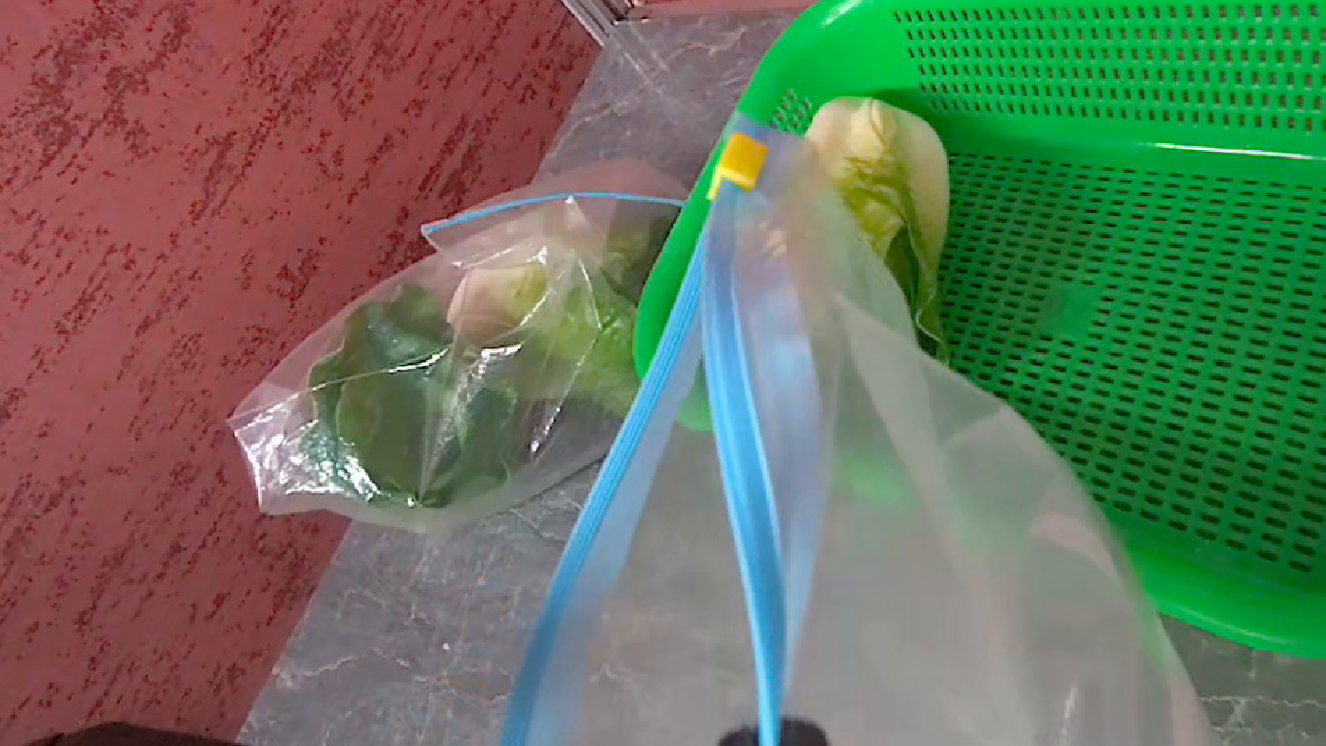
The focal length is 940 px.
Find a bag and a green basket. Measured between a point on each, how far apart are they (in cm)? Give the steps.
Bag: pixel (454, 394), depth ≈ 48.9 cm
Green basket: pixel (1262, 145), depth ≈ 46.2 cm
Difference across the image ≈ 42.3 cm
Depth difference = 48.9 - 46.2 = 2.7 cm
Straight-line distance = √(difference across the image² + depth difference²) = √(42.3² + 2.7²) = 42.4 cm
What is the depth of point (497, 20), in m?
0.82
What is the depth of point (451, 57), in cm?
79.0
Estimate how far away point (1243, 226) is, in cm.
45.1
